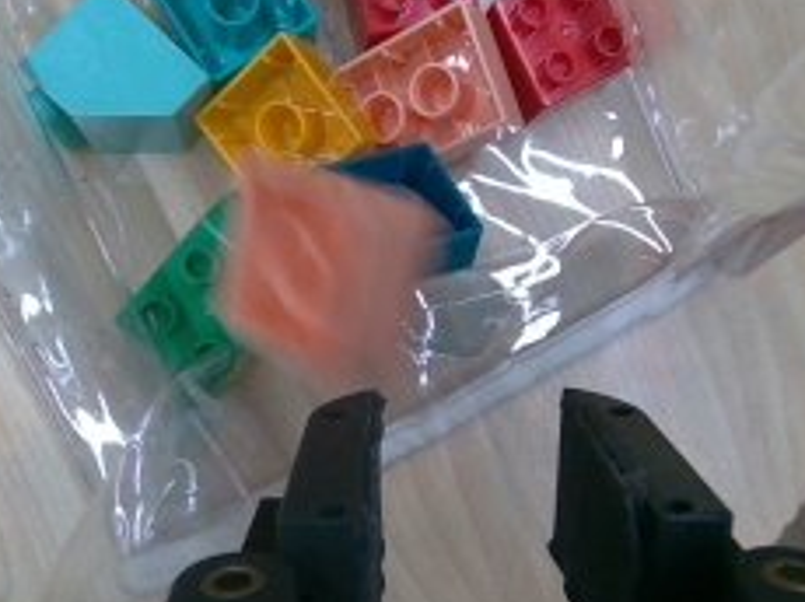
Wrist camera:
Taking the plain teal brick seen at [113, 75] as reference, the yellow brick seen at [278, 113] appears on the right side in the photo.
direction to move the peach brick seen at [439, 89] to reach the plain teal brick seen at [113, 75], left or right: left
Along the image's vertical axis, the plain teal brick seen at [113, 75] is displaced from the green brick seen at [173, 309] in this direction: up.
